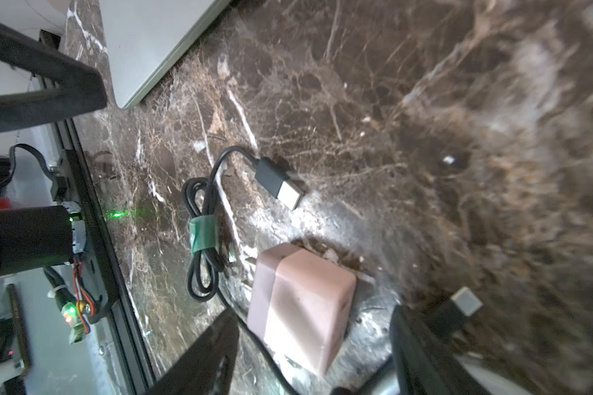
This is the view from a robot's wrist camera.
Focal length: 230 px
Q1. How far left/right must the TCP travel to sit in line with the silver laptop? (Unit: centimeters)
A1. About 12.4 centimeters to the left, I think.

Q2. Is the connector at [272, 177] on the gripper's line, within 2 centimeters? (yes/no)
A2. No.

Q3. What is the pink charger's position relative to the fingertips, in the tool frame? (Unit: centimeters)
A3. Roughly 0.7 centimeters to the left, 0.2 centimeters up and 0.8 centimeters forward.

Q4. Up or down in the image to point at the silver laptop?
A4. I'd say up.

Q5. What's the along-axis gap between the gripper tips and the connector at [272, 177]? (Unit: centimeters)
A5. Roughly 5.7 centimeters ahead of the tips.

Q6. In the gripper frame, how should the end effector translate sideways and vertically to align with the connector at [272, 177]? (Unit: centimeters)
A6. To center the connector at [272, 177] on the tool axis, the gripper moves 2.6 centimeters to the left and 3.4 centimeters up.

